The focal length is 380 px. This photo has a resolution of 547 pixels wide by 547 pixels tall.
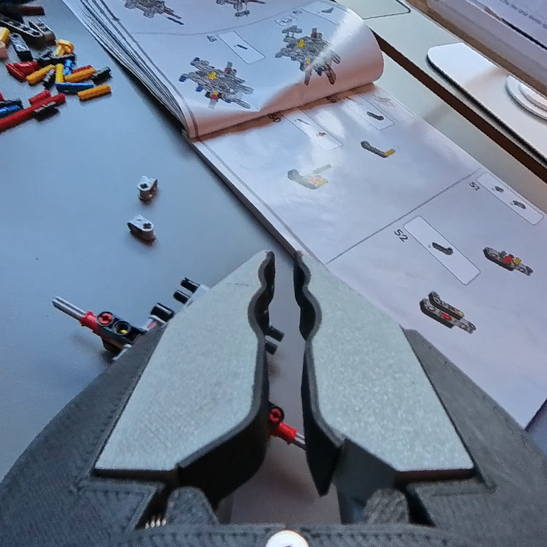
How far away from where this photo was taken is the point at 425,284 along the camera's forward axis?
0.231 m

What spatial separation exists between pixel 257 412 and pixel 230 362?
15 mm

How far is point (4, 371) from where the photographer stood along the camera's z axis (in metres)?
0.168

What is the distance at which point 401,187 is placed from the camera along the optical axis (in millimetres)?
278

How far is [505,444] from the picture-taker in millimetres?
66

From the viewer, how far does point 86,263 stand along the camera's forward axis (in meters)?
0.205

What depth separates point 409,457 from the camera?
0.064 metres

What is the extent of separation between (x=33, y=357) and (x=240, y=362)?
13.4 centimetres

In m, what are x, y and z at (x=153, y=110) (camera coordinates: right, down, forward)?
(-0.085, -0.116, 0.285)

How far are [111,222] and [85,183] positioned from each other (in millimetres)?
34

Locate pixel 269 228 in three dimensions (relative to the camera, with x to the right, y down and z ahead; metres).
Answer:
(-0.002, -0.027, 0.239)

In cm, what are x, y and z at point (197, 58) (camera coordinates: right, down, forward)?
(-5.9, -16.8, 31.5)

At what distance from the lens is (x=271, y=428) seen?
0.154 metres

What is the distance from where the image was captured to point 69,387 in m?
0.168

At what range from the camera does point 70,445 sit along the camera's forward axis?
0.220ft
